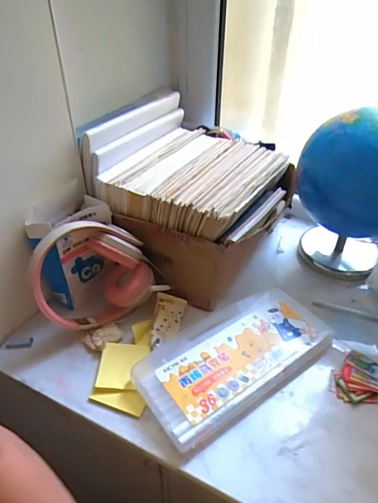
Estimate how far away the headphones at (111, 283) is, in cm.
58.9
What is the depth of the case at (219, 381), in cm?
55.9
